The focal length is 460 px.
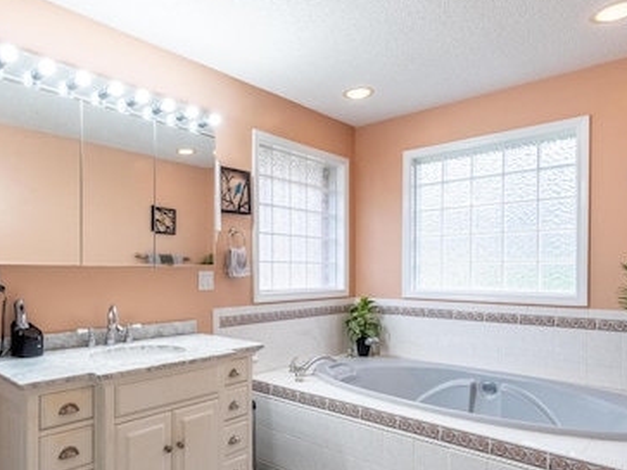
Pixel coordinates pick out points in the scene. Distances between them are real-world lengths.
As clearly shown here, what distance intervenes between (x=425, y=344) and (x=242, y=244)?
161 centimetres

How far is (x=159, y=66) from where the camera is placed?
251 cm

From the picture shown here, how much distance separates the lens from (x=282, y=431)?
2.66m

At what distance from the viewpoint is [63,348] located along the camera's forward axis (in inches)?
75.2

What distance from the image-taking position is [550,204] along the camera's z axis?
3306mm

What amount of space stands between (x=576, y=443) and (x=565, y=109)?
201 cm

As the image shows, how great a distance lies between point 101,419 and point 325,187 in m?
2.70

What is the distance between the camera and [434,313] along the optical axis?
11.7ft

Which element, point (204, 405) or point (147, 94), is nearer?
point (204, 405)

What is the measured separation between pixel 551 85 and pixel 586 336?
1.54 meters

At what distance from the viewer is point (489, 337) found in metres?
3.36

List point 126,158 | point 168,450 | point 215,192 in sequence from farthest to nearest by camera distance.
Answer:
point 215,192
point 126,158
point 168,450

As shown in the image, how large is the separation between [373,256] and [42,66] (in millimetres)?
2737

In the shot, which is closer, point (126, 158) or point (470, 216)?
point (126, 158)

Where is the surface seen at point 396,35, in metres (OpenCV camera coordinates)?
(0.39, -1.00, 2.56)

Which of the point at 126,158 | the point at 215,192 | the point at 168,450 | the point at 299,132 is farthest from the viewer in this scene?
the point at 299,132

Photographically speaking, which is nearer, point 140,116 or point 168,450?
point 168,450

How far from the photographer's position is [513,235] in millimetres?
3402

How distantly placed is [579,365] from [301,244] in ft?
6.22

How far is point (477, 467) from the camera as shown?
81.9 inches

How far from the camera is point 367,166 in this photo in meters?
3.99

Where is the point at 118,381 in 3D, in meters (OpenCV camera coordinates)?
(-0.73, 0.54, 1.59)

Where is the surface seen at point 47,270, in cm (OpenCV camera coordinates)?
(-120, 16, 190)
